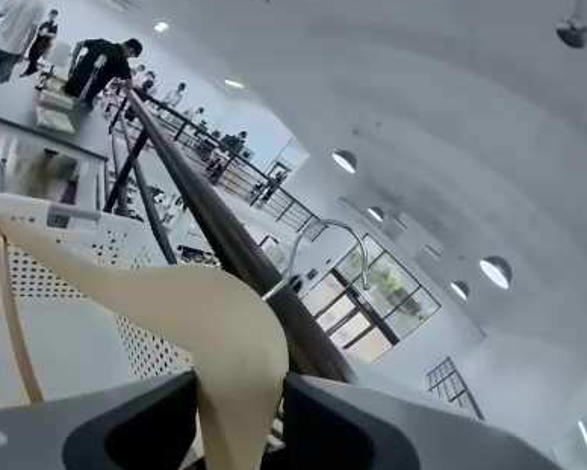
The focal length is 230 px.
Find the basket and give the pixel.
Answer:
[68,319]

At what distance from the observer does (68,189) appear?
4.805 ft

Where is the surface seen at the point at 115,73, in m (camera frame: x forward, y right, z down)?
(1.534, -1.564, -1.618)

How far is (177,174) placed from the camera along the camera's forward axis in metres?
0.623

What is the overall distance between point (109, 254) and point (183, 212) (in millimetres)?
5189

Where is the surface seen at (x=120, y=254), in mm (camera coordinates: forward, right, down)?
(333, -308, 29)

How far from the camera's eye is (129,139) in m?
1.193

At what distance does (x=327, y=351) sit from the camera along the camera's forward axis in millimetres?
313

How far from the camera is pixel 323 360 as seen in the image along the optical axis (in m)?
0.301

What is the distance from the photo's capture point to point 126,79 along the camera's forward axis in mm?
1678

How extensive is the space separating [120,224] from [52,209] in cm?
11.4

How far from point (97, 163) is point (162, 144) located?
468mm

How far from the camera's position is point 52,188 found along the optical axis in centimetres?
132.3

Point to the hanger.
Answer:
(221,336)

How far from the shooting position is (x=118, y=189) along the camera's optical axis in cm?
104.8
